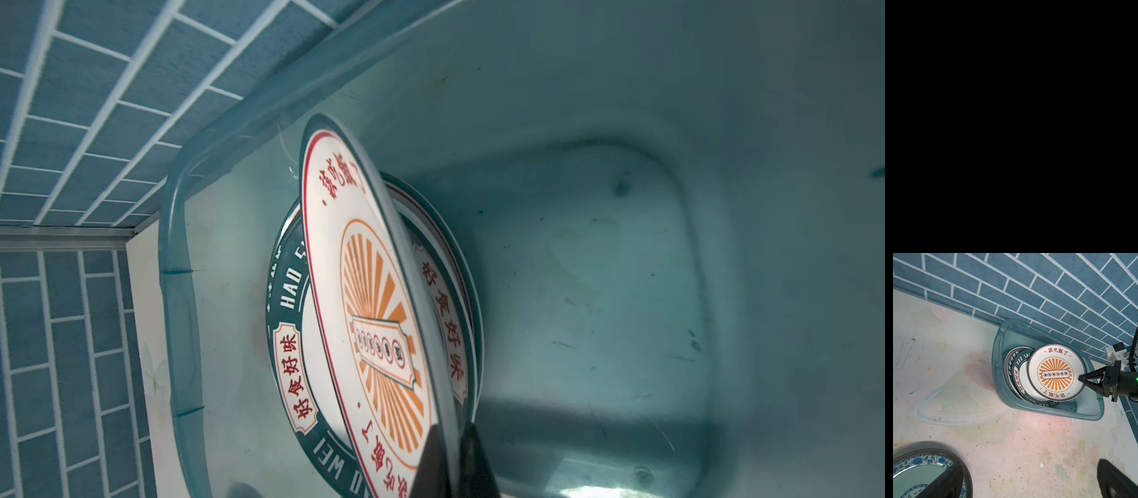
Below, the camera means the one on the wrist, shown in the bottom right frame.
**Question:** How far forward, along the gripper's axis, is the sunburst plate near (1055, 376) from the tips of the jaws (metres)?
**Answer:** 0.299 metres.

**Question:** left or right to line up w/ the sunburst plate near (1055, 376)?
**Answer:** Right.

